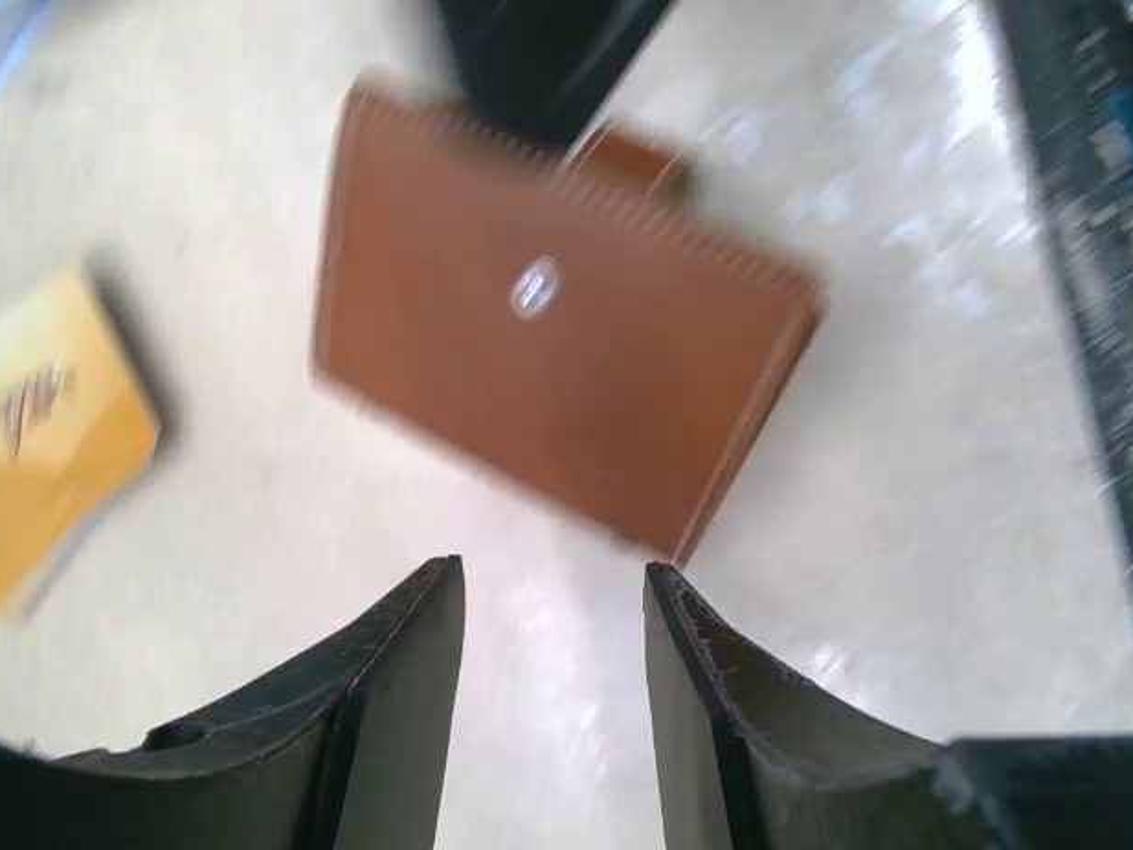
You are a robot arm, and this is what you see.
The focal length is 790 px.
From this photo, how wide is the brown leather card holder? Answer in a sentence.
The real-world width of the brown leather card holder is close to 0.105 m.
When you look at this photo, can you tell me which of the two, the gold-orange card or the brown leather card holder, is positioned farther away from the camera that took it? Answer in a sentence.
Comparing how far the gold-orange card and the brown leather card holder are from the camera, the farther is the gold-orange card.
